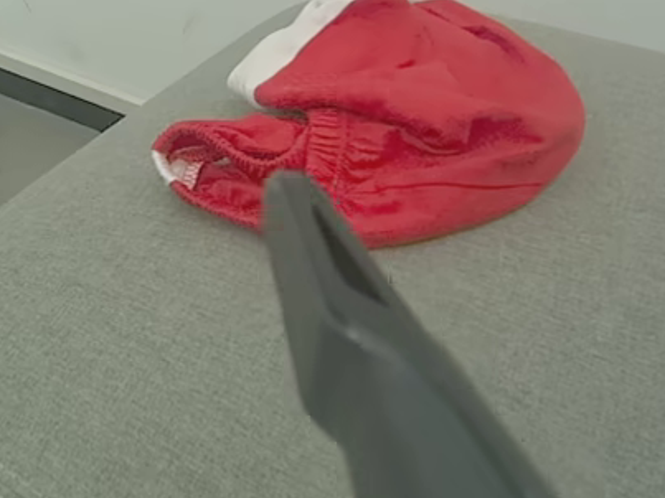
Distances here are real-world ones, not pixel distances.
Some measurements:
(1) Judging from the image, how far is the spot at pixel <40, 58> from the spot at pixel <119, 238>?
Solution: approximately 75.8 centimetres
(2) Between the spot at pixel <226, 63> and the spot at pixel <119, 238>, which is further from where the shot was taken?
Solution: the spot at pixel <226, 63>
(3) The spot at pixel <614, 236> or the spot at pixel <45, 129>: which one is nearer the camera?
Solution: the spot at pixel <614, 236>
(4) How far off is the spot at pixel <228, 447> from whoever took this picture?
Solution: approximately 27.9 centimetres
(5) I want to know how far the spot at pixel <238, 149> is from the camera.
Solution: approximately 36.6 centimetres
(6) From this vantage point, how far off is the spot at pixel <40, 58>?
Solution: approximately 99.6 centimetres
